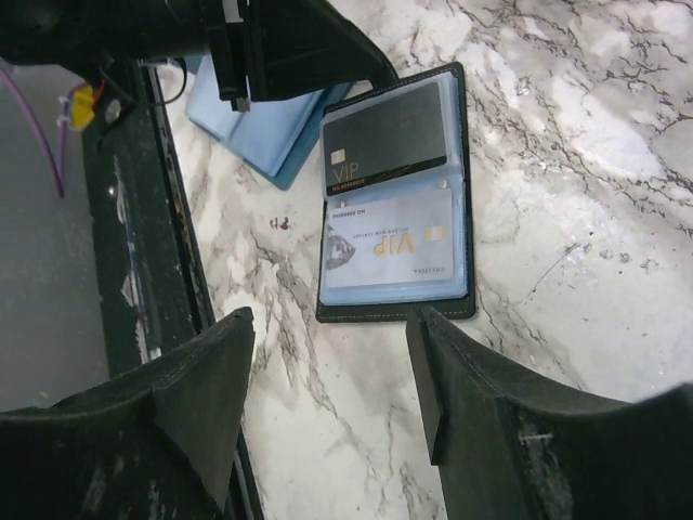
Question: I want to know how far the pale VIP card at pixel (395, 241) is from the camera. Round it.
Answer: 26 centimeters

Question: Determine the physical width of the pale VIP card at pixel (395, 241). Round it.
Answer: 5 centimeters

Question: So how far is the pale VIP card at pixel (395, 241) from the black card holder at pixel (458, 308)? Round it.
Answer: 6 centimeters

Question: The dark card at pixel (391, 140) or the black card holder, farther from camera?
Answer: the dark card

